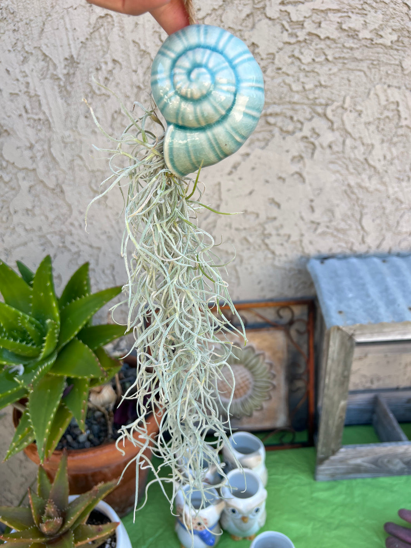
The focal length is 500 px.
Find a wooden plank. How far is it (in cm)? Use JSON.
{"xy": [334, 392], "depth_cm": 56.8}
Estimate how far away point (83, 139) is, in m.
0.57
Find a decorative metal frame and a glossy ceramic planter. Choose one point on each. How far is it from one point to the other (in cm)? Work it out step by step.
Decorative metal frame: pixel (294, 366), depth ≈ 68.3 cm
Glossy ceramic planter: pixel (99, 468), depth ≈ 52.7 cm
Gap across the image ≈ 24.6 cm
Depth gap = 68.3 - 52.7 = 15.6 cm
Straight-line distance = √(gap across the image² + depth gap²) = √(24.6² + 15.6²) = 29.1 cm
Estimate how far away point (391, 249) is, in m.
0.64
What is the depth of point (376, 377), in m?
0.71
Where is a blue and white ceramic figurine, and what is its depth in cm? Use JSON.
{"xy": [206, 95], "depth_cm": 32.5}
